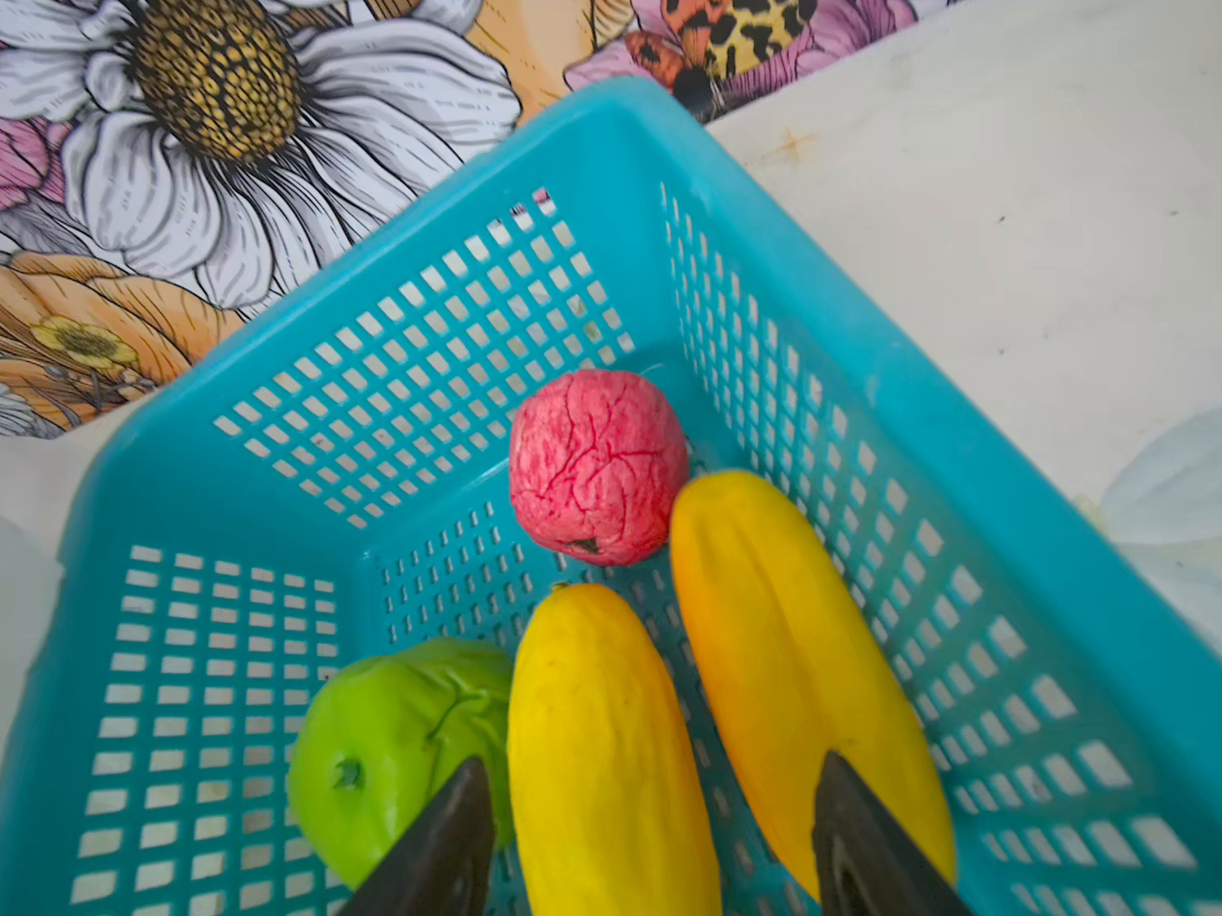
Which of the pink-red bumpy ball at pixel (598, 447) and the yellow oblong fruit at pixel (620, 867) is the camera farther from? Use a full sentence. Given the pink-red bumpy ball at pixel (598, 447) and the yellow oblong fruit at pixel (620, 867), the farther one from the lens is the pink-red bumpy ball.
